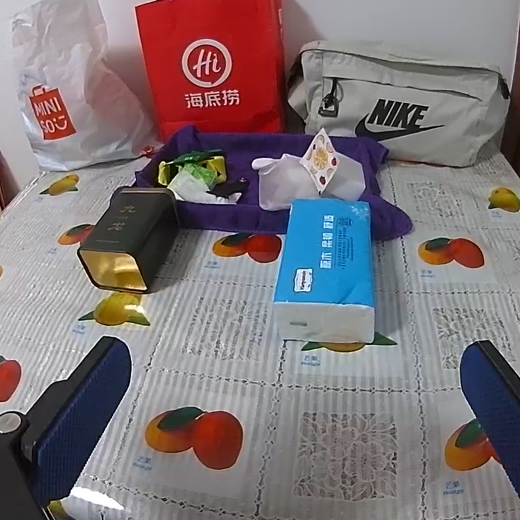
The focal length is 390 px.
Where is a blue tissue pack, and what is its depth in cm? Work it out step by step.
Pixel: (325, 272)
Endpoints: (279, 270), (372, 270)
Span in pixels = 372 - 279 = 93 px
Real span ≈ 8.4 cm
Distance = focal length · real span / span in pixels = 390 · 8.4 / 93 = 35.2 cm
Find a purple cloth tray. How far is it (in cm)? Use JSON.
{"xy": [244, 218], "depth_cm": 47.0}
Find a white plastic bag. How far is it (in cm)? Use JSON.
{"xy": [80, 113], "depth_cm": 54.8}
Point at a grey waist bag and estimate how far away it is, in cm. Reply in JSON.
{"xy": [433, 109], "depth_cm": 56.4}
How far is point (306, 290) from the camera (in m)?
0.329
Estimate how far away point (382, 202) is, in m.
0.466
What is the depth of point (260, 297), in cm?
40.2
